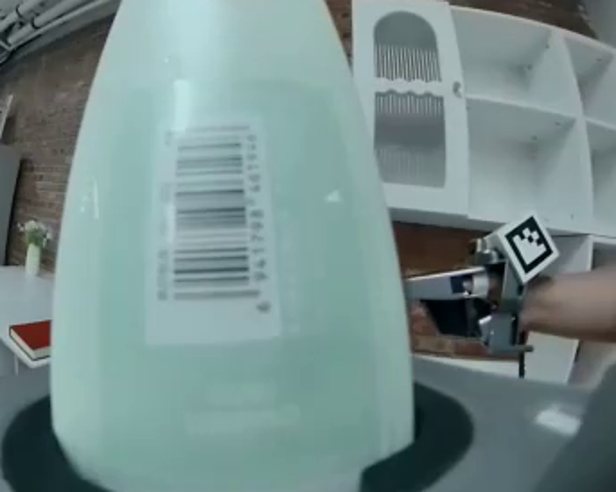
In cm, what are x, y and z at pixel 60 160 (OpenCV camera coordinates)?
(-147.0, -49.9, 114.5)

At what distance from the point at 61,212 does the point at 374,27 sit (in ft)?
5.726

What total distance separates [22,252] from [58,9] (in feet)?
5.649

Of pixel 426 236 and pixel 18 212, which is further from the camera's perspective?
pixel 18 212

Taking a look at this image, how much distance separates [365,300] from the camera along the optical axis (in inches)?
2.88

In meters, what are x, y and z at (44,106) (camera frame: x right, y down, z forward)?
(-1.816, -0.974, 1.176)

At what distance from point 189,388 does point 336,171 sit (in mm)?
72

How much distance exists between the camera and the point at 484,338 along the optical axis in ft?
1.033

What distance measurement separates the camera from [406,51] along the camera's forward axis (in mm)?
645

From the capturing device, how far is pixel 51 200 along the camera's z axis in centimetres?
115.0

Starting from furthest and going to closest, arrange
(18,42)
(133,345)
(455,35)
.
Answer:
(18,42) → (455,35) → (133,345)

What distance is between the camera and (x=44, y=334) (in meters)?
0.530

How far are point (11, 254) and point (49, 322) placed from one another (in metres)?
1.394

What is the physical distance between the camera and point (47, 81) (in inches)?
46.51

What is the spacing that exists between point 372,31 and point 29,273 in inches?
73.12

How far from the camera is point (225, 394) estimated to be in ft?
0.199

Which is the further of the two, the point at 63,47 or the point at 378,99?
the point at 63,47

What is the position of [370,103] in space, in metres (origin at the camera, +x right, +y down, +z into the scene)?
(0.175, -0.363, 0.657)

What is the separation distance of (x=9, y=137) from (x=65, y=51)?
86.5cm

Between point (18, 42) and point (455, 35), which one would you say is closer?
point (455, 35)

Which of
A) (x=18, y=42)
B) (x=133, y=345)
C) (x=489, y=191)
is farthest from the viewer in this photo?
(x=18, y=42)

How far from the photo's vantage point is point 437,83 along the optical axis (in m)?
0.634

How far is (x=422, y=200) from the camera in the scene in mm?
647
